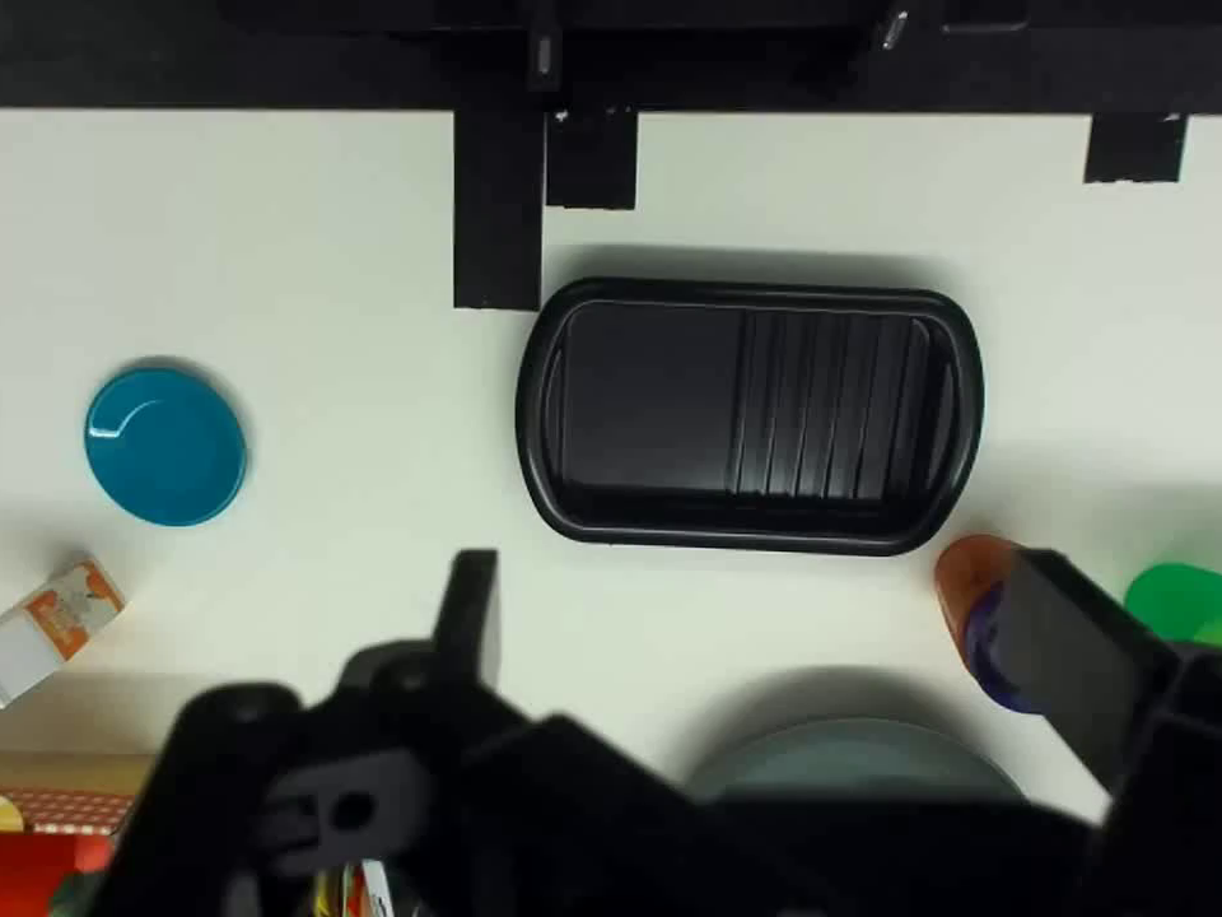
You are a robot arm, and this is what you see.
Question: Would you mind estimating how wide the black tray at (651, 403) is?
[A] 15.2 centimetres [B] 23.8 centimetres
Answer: A

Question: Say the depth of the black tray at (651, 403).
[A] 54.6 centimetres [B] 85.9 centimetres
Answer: A

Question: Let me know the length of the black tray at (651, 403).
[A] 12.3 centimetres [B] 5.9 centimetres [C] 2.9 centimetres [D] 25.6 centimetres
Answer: D

